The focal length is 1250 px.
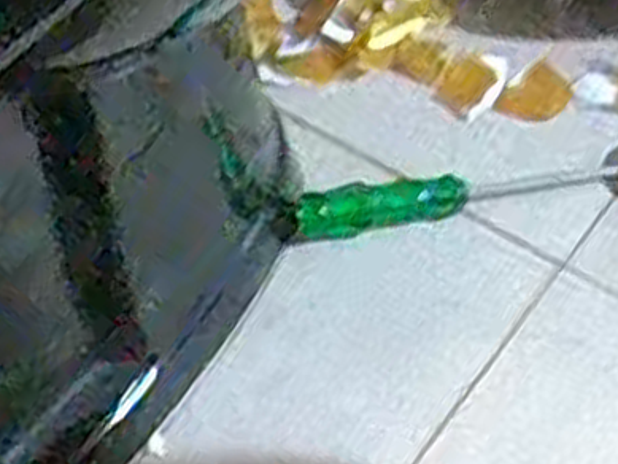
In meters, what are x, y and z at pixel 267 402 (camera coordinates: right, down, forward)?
(-0.020, 0.083, 0.606)

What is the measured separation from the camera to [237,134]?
65.0cm

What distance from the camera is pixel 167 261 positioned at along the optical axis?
0.592m

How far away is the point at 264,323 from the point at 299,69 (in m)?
0.175

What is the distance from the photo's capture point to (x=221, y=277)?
61.9 centimetres

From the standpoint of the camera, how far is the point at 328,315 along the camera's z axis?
0.638 meters

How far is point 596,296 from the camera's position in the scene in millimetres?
642

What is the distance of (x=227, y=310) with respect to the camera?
61.5 cm

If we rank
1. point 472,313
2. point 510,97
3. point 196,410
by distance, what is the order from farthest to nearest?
1. point 510,97
2. point 472,313
3. point 196,410

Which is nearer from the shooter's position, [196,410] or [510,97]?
[196,410]

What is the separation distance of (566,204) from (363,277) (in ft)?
0.403

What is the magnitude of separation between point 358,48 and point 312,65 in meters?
0.031

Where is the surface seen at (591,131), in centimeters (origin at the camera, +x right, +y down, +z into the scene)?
(16.0, -5.7, 70.7)

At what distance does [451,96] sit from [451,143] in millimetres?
38

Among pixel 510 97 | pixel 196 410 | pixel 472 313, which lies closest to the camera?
pixel 196 410

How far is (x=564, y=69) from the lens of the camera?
73.3cm

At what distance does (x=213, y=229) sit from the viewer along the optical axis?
624 millimetres

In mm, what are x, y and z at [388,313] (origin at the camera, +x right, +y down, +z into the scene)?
(41, 43, 648)

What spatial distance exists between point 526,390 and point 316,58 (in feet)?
0.766

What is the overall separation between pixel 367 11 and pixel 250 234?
179 millimetres

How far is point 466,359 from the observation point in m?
0.641

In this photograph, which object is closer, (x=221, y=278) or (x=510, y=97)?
(x=221, y=278)

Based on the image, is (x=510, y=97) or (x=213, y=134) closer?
(x=213, y=134)
